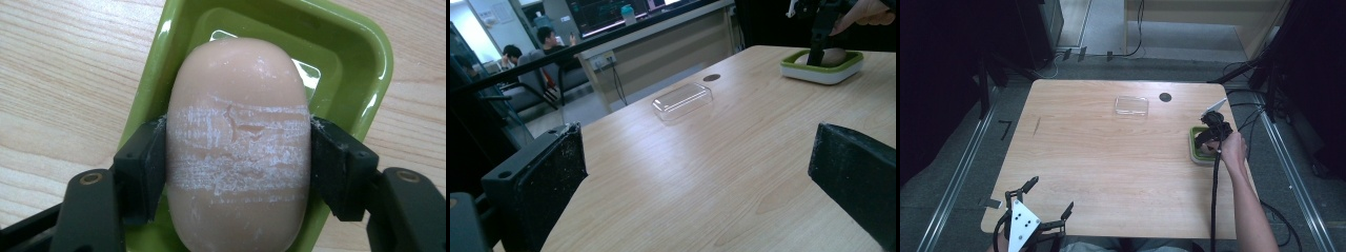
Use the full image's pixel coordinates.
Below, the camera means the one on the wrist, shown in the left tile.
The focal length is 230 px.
Operator: Which is farther out, the point at (124,67) or the green dish @ (368,63)?
Robot: point at (124,67)
Operator: Please report the distance between the lens and the point at (371,128). [m] Roughly is fine. Leave out the unit.
Robot: 0.13
Operator: What depth does the camera see the point at (250,81) at (m)? Roughly is fine. Leave out the unit.
Robot: 0.08
Operator: How far apart are the point at (250,81) and the green dish @ (368,63) in real space, point to point (m)? Roughly is fine. Leave out the unit.
Robot: 0.06
Operator: Tell me the distance from the camera to the point at (415,84). [m] Roughly is fine. Leave out the unit.
Robot: 0.13
Operator: Quick one: depth of the point at (46,233) (m)? Roughly is fine. Leave out the unit.
Robot: 0.06
Operator: What is the Euclidean distance between the point at (296,197) and the point at (46,233) (m)? Roughly is fine. Leave out the unit.
Robot: 0.08
